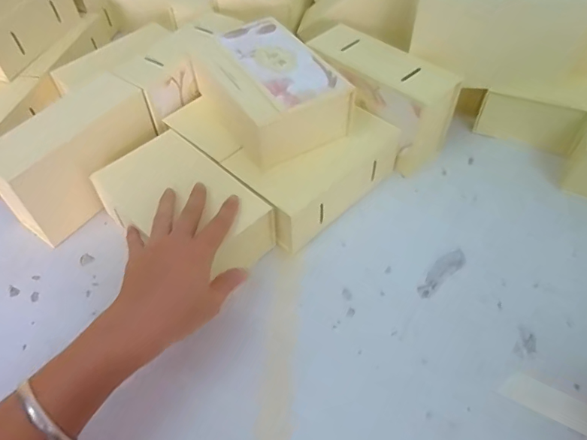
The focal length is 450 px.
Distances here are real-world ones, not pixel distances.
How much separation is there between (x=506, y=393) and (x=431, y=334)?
0.07 meters

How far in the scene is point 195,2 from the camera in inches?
22.71

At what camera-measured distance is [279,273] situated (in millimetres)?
433

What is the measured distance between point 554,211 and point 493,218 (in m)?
0.06

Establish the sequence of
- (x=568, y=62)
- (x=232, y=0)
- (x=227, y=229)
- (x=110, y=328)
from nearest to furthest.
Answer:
(x=110, y=328) < (x=227, y=229) < (x=568, y=62) < (x=232, y=0)

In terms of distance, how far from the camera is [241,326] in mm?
396

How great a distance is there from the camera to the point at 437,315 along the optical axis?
0.41 meters

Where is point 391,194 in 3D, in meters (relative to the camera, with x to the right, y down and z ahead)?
(0.104, -0.027, 0.491)

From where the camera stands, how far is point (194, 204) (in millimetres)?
403

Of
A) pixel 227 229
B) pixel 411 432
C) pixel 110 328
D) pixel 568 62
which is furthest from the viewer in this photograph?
pixel 568 62

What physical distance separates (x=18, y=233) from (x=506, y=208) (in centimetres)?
51.6

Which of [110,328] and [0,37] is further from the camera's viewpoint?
[0,37]

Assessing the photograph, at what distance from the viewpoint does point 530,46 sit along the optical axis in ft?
1.60

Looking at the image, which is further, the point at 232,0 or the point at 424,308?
the point at 232,0

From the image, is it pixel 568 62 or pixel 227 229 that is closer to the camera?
pixel 227 229

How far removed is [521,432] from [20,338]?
0.42 m

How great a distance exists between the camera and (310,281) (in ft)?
1.41

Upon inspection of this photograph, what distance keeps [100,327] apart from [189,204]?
0.14 meters

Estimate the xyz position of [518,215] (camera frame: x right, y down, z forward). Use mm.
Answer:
(227, -5, 477)

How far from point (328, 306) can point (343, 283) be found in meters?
0.03

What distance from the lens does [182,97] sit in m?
0.51

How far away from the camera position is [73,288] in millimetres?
428

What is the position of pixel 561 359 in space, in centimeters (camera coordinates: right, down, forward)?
(21.6, 11.3, 38.4)
